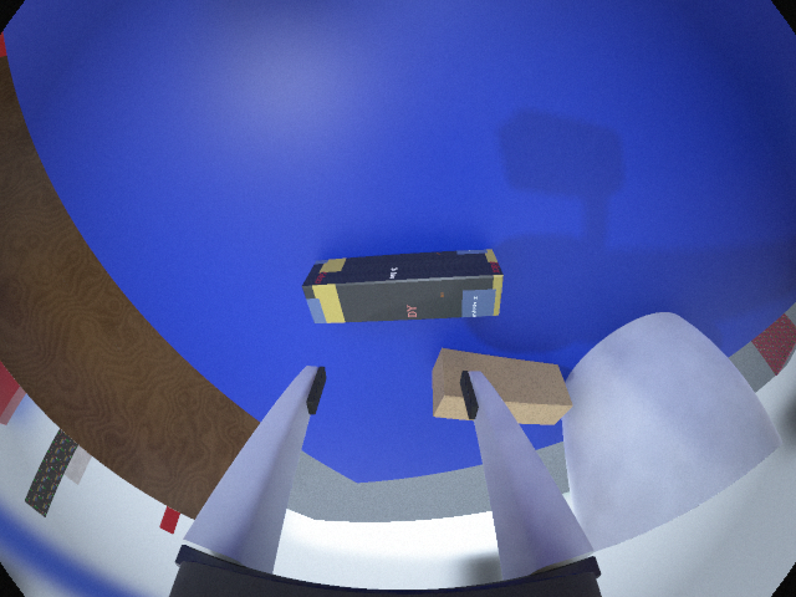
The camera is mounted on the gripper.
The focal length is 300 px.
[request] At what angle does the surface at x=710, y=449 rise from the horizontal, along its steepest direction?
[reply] 89 degrees.
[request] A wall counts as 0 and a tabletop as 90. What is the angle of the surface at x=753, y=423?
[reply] 2 degrees.
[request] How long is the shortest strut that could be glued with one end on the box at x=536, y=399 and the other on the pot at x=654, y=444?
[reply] 0.010 m.
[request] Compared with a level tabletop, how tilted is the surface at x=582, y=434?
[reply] 83 degrees.
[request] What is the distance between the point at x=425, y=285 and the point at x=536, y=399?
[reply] 0.109 m.
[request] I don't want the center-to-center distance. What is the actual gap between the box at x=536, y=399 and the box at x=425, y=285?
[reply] 0.047 m.
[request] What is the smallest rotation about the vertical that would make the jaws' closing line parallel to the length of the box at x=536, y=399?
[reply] 9 degrees.
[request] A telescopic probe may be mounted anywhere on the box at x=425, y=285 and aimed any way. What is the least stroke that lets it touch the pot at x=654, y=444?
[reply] 0.100 m.
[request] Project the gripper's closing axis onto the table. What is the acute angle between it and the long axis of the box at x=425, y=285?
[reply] 8 degrees.
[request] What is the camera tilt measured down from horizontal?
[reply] 54 degrees.
